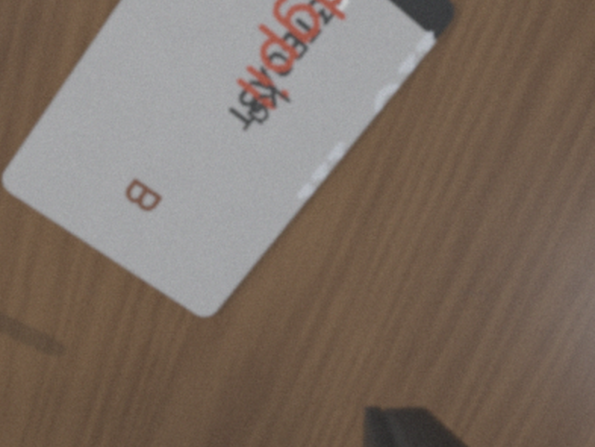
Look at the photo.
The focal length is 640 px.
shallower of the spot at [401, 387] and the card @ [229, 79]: the card @ [229, 79]
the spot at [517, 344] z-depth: 156 millimeters
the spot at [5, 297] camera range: 142 millimeters
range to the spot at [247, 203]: 138 millimeters
